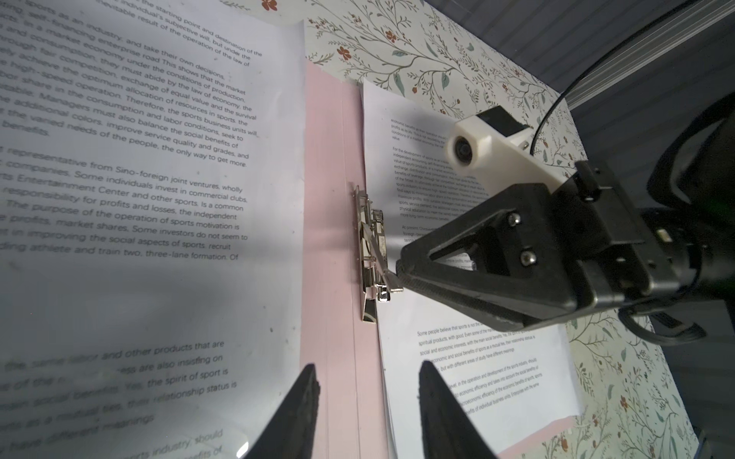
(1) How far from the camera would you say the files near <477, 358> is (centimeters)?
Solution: Somewhere near 22.9 cm.
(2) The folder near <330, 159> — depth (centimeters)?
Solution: Somewhere near 20.6 cm.
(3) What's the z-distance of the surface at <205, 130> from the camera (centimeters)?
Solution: Estimated at 16.4 cm.
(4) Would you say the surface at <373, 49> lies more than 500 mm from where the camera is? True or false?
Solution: false
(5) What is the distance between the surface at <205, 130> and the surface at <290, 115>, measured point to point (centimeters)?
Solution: About 6.1 cm, straight-line.
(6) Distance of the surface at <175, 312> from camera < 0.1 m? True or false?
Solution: false
